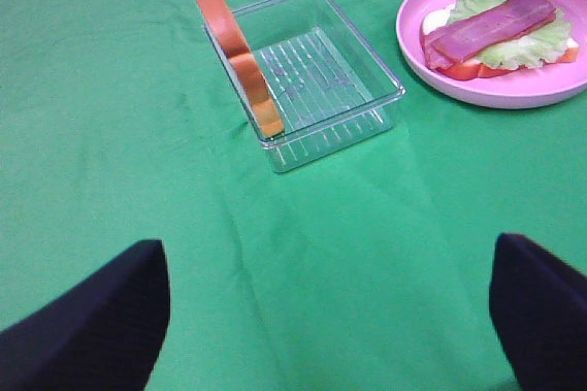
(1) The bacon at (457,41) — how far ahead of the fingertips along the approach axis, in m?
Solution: Estimated 0.387 m.
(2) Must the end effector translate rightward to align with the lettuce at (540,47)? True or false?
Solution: True
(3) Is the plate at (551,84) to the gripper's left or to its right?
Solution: Confirmed: right.
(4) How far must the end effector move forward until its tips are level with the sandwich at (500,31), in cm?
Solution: 38.3 cm from the fingertips.
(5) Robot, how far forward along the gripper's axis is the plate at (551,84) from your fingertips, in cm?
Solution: 36.7 cm ahead.
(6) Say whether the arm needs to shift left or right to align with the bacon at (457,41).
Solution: Right, as far as I can tell.
